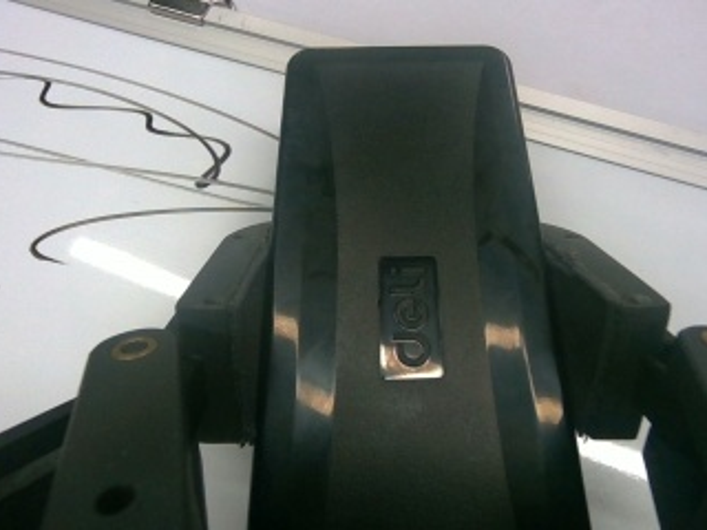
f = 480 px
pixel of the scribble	column 149, row 124
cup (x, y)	not in view
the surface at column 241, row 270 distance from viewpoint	8.0 centimeters
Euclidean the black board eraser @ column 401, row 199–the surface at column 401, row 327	2.4 centimeters
